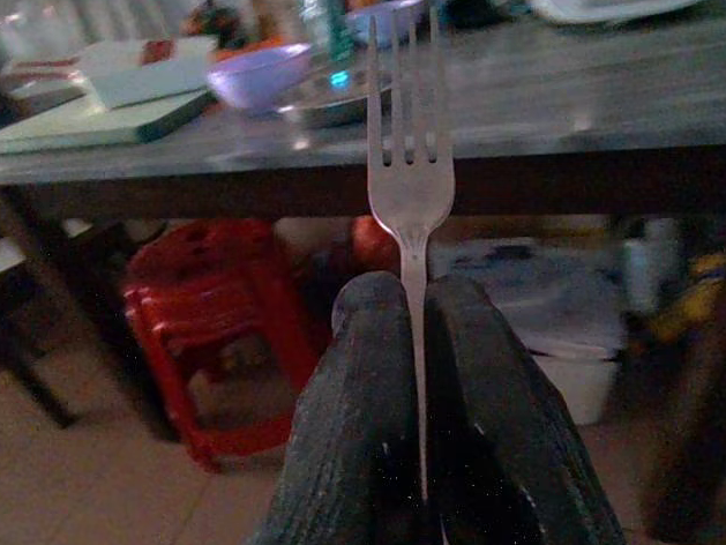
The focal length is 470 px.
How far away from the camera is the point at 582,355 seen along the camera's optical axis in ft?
2.73

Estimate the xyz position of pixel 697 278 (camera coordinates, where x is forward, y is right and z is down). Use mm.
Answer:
(833, 596, 11)

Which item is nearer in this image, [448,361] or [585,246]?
[448,361]

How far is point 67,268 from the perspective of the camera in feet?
2.77

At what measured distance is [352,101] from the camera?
49.3 centimetres

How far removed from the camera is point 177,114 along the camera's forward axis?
660 millimetres

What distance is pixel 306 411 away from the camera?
6.5cm

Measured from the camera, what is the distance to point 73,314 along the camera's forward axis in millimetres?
892

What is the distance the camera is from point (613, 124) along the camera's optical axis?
389 millimetres

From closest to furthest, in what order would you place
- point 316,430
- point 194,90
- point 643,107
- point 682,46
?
point 316,430
point 643,107
point 682,46
point 194,90

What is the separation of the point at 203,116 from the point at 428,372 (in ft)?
2.29

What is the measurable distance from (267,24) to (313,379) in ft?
3.61

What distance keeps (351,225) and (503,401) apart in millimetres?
1183

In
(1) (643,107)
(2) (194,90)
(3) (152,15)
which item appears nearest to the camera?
(1) (643,107)

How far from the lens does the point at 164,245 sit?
94.5 cm

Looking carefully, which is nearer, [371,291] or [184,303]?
[371,291]

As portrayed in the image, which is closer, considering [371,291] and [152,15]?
[371,291]

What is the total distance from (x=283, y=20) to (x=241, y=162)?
39.6 cm

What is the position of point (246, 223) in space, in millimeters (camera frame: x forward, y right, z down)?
(950, -236, -99)

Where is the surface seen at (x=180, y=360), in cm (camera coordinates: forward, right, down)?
(90.0, -34.9, 16.9)

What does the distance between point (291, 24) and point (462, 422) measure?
0.85 meters

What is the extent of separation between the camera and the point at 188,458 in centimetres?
108.6

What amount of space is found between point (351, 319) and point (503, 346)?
25mm
